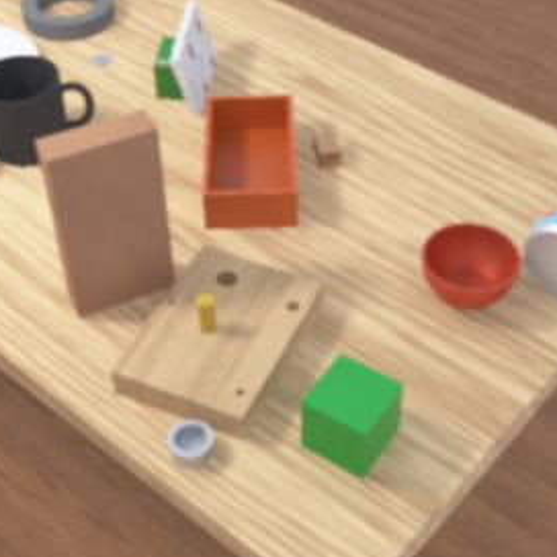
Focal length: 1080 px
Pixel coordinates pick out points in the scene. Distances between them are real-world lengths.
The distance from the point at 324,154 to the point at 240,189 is 9.5 cm.
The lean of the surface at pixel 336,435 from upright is 0 degrees.
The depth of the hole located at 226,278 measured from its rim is 1.6 cm.
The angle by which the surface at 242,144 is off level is 0 degrees.
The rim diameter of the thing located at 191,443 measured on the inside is 2.7 cm.
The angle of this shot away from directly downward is 44 degrees.
